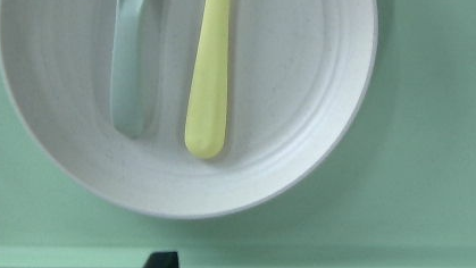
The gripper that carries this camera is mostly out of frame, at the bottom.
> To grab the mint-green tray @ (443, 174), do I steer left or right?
Right.
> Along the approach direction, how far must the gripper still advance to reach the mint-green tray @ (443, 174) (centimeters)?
13.2 cm.
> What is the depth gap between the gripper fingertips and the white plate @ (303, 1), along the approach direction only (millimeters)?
142 mm.
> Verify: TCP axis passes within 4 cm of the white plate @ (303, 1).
No.
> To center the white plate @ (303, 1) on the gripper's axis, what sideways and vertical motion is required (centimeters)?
Left by 1.0 cm, up by 8.2 cm.
